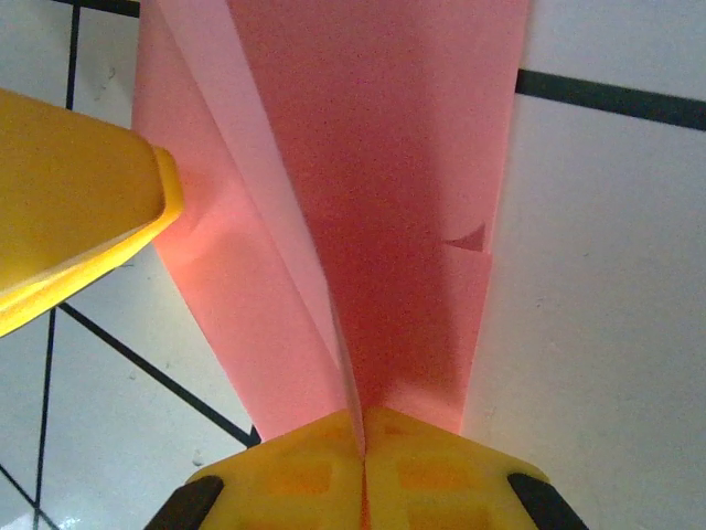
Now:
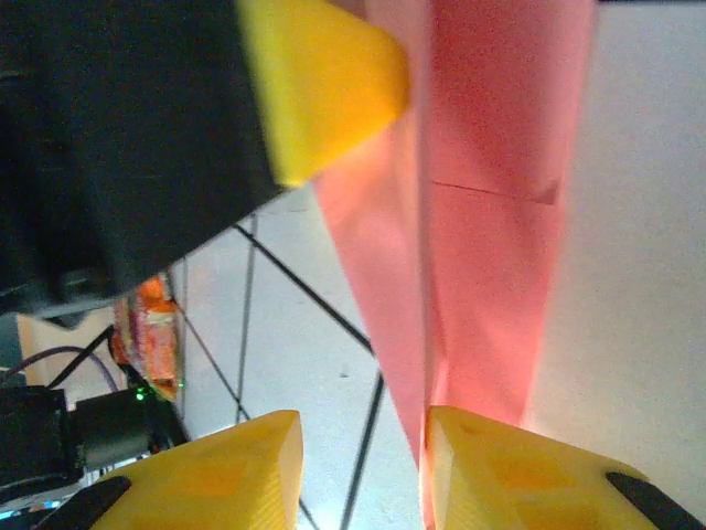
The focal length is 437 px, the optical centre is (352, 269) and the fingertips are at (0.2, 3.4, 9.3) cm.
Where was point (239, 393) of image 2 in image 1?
[37, 497]
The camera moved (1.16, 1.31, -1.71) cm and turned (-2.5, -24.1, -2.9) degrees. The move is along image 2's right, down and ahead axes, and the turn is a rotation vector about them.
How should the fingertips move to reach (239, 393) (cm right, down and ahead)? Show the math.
Match in image 1: (37, 497)
Lens distortion: small
Corrected for the turn = (37, 497) rotated by (2.5, 24.1, 2.9) degrees = (257, 427)
Shift in y = 427 - 393 = 34 px
Pixels from centre = 427 - 269 = 158 px
Depth = (focal length * move down - pixels from centre * move ahead) / shift = (437 * 1.31 - 158 * (-1.71)) / 34 = (572.47 - (-270.18)) / 34 = 842.65 / 34 = 24.8 cm
Right of the camera = (x - centre x) * depth / focal length = (239 - 352) * 24.8 / 437 = -6.4 cm
Down from the camera = (y - centre y) * depth / focal length = (393 - 269) * 24.8 / 437 = 7.0 cm
Offset = (right, down, depth) - fingertips = (-6.4, 7.0, 24.8) - (0.2, 3.4, 9.3) = (-6.6, 3.6, 15.5) cm
Between the fingers? no
